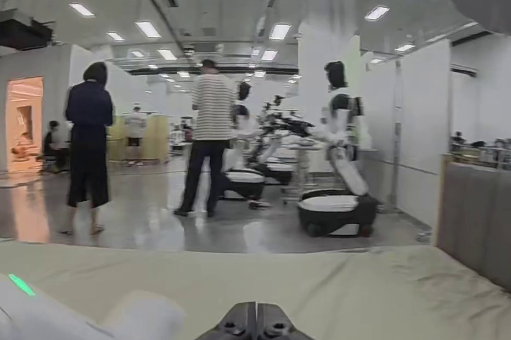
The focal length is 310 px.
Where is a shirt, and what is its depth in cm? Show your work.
Position in the image: (215, 95)
Opposite edges: (214, 73), (214, 140)
Size in pixels = 140 − 73 = 67 px
Actual size ≈ 68.3 cm
Distance = focal length × actual size / size in pixels = 310 × 68.3 / 67 = 316.0 cm
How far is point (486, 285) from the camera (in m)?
0.750
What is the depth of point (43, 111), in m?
6.368
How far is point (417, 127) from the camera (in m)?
2.892
